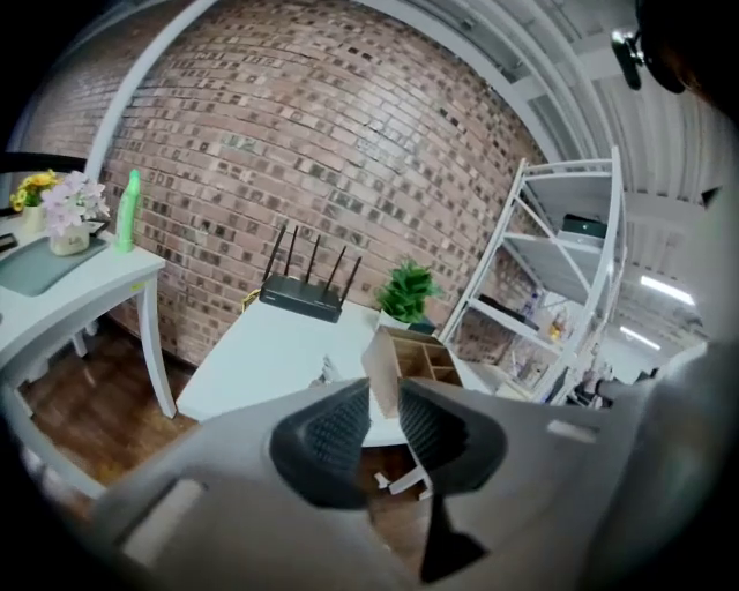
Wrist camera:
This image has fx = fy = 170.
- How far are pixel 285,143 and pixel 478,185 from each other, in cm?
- About 91.0 cm, straight-line.
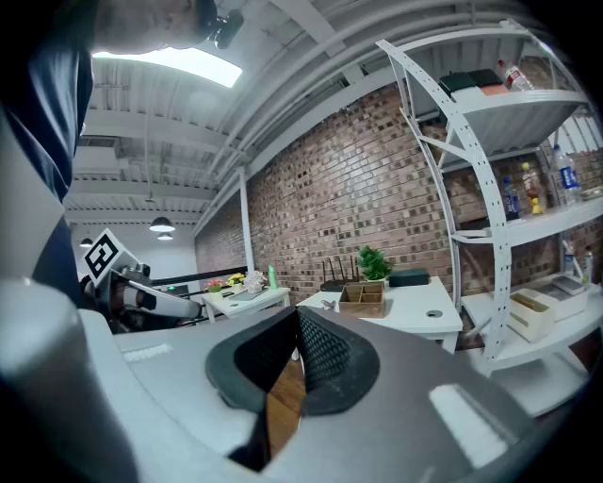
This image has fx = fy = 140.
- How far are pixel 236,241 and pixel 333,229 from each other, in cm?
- About 186.9 cm, straight-line.
